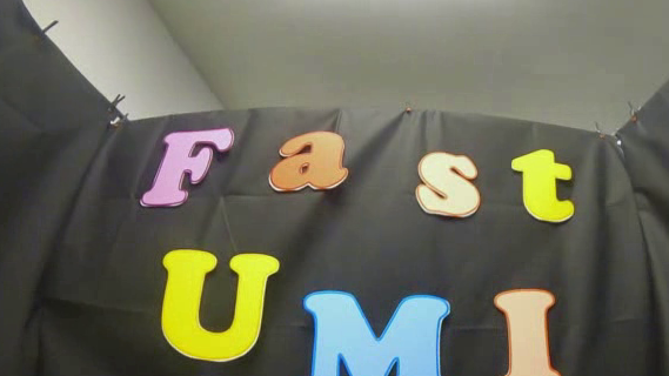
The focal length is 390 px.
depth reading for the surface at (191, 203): 118.5 cm
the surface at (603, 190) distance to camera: 103.1 cm
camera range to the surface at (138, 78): 280.3 cm
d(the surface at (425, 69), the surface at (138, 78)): 236.9 cm
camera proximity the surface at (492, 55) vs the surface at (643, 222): the surface at (643, 222)
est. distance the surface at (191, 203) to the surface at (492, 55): 230.2 cm
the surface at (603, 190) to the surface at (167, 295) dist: 141.5 cm
